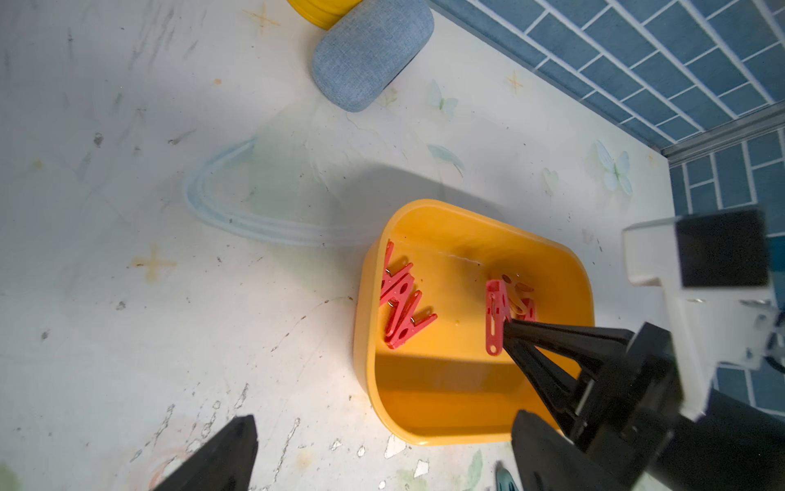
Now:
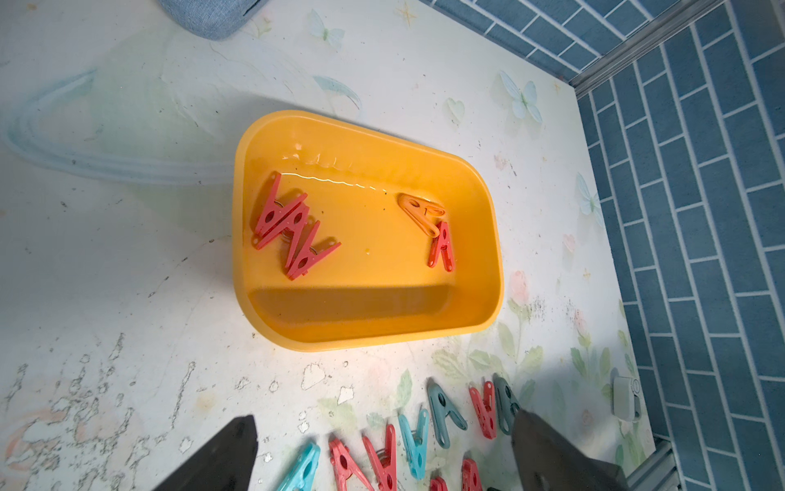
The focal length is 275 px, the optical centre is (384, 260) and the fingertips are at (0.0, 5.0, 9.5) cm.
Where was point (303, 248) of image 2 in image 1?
[405, 318]
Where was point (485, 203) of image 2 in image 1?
[584, 291]
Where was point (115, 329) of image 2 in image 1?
[242, 379]
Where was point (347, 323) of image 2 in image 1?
[433, 396]
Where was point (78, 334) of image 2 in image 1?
[215, 381]
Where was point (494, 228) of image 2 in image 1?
[591, 318]
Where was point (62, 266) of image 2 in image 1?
[211, 316]
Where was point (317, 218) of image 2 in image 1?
[418, 288]
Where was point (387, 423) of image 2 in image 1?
out of view
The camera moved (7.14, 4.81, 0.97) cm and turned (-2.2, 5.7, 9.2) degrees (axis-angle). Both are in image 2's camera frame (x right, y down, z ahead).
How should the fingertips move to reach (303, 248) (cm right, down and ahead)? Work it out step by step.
Match in image 1: (405, 318)
Lens distortion: small
Corrected for the turn = (405, 318) rotated by (2.2, -5.7, -9.2) degrees = (386, 305)
Shift in x = 386 - 303 = 83 px
Pixels from centre = 386 - 384 = 2 px
Depth = (focal length * move right - pixels from centre * move ahead) / shift = (275 * 7.14 - 2 * 0.97) / 83 = (1963.5 - 1.94) / 83 = 1961.56 / 83 = 23.6 cm
Right of the camera = (x - centre x) * depth / focal length = (303 - 384) * 23.6 / 275 = -7.0 cm
Down from the camera = (y - centre y) * depth / focal length = (248 - 260) * 23.6 / 275 = -1.0 cm
Offset = (right, down, depth) - fingertips = (-7.0, -1.0, 23.6) - (0.0, 5.0, 9.5) = (-7.0, -6.0, 14.1) cm
Between the fingers? no
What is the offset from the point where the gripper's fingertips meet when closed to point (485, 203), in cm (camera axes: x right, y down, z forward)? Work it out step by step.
Match in image 1: (584, 291)
Lens distortion: small
Corrected for the turn = (584, 291) rotated by (2.2, -5.7, -9.2) degrees = (546, 251)
Shift in x = 546 - 485 = 61 px
Pixels from centre = 546 - 384 = 162 px
Depth = (focal length * move right - pixels from centre * move ahead) / shift = (275 * 7.14 - 162 * 0.97) / 61 = (1963.5 - 157.14) / 61 = 1806.36 / 61 = 29.6 cm
Right of the camera ~ 10.8 cm
Down from the camera ~ -5.7 cm
Offset = (right, down, depth) - fingertips = (10.8, -5.7, 29.6) - (0.0, 5.0, 9.5) = (10.8, -10.7, 20.1) cm
Between the fingers? no
